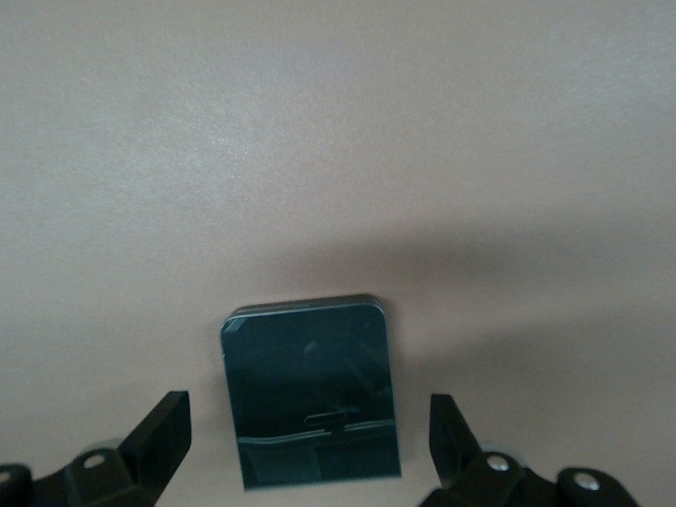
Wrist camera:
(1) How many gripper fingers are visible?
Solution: Two
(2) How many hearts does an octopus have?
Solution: Three
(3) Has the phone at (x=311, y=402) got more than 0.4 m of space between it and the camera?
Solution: no
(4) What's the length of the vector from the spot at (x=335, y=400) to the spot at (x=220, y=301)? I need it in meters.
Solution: about 0.068 m
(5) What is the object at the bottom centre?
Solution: It looks like a dark smartphone with a glossy surface.
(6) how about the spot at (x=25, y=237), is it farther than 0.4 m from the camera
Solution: no
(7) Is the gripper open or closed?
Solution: Open
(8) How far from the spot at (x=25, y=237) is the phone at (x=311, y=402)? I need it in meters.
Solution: about 0.149 m
